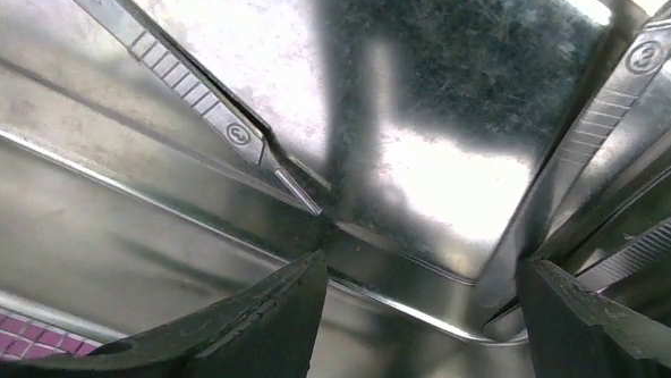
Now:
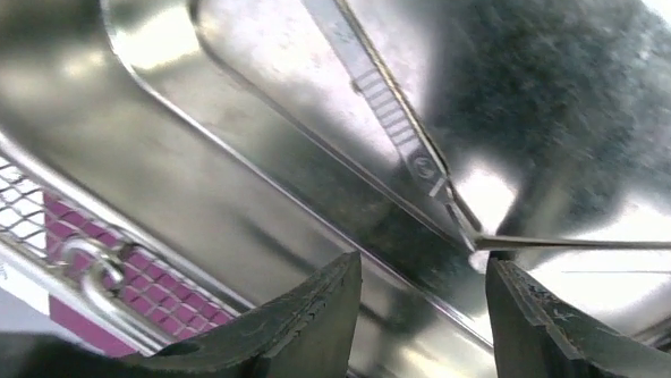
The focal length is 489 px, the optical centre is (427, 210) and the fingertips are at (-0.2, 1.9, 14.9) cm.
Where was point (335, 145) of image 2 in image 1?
[154, 128]
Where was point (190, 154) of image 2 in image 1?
out of view
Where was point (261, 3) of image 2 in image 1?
out of view
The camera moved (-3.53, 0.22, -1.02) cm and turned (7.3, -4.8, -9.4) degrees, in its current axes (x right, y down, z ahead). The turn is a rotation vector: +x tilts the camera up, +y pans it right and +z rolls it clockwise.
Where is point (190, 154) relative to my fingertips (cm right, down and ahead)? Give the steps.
In image 1: out of view, so can't triangulate
Depth by eye ≈ 15.6 cm
Right of the camera = (x − centre x) × depth / focal length = (190 − 427) × 15.6 / 489 = -7.6 cm
Down from the camera = (y − centre y) × depth / focal length = (154 − 210) × 15.6 / 489 = -1.8 cm
Offset = (right, down, depth) − fingertips = (-7.6, -1.8, 15.6) − (-0.2, 1.9, 14.9) = (-7.4, -3.7, 0.7) cm
If I closed now, would that point be between the fingertips? no
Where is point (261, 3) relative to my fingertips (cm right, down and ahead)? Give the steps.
In image 1: out of view, so can't triangulate
Depth by eye ≈ 13.3 cm
Right of the camera = (x − centre x) × depth / focal length = (261 − 427) × 13.3 / 489 = -4.5 cm
Down from the camera = (y − centre y) × depth / focal length = (3 − 210) × 13.3 / 489 = -5.6 cm
Offset = (right, down, depth) − fingertips = (-4.5, -5.6, 13.3) − (-0.2, 1.9, 14.9) = (-4.3, -7.5, -1.6) cm
If I closed now, would that point be between the fingertips? no
